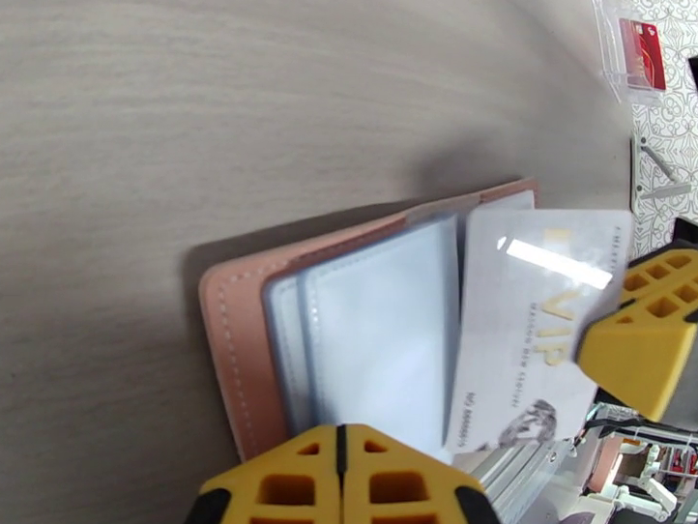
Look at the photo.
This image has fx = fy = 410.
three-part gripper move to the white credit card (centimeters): 5.5 to the right, 2.2 up and 2.8 forward
